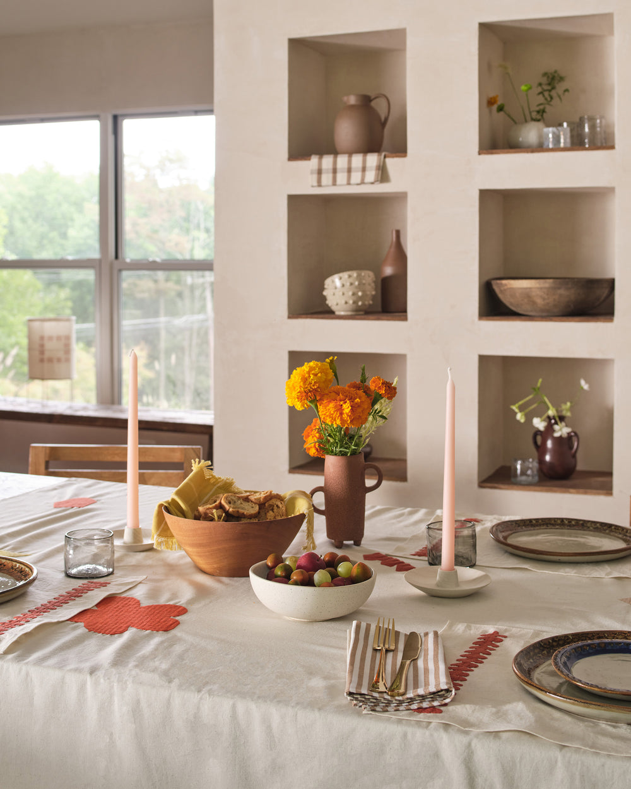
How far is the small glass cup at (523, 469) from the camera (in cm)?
281.8
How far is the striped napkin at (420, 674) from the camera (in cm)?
99.0
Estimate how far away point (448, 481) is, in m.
1.246
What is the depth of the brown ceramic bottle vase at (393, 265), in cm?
303.3
